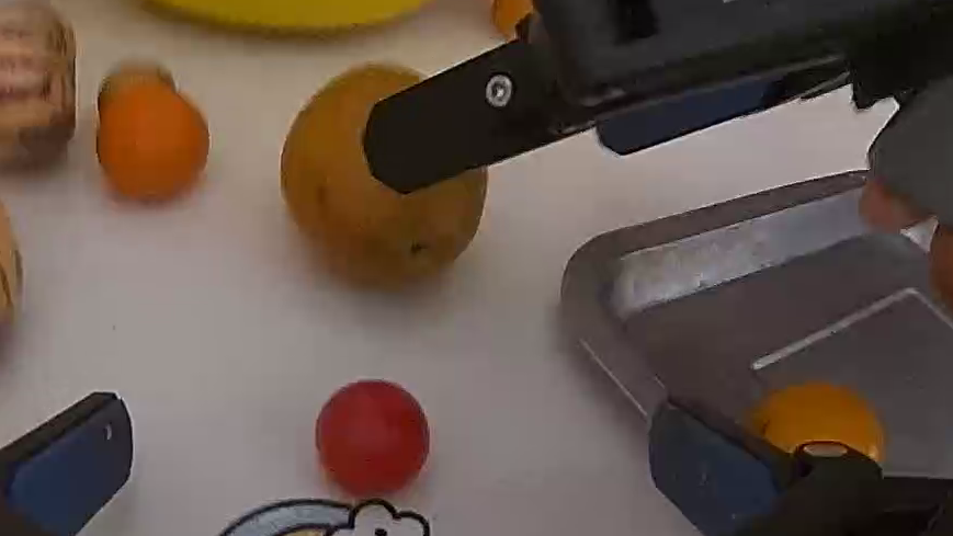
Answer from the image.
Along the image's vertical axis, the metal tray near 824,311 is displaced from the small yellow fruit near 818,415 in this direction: up.
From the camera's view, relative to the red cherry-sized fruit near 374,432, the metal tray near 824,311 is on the right.
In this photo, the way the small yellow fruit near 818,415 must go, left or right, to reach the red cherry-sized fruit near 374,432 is left.
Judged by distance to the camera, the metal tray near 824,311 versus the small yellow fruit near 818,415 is farther.
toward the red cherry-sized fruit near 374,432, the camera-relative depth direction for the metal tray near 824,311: closer
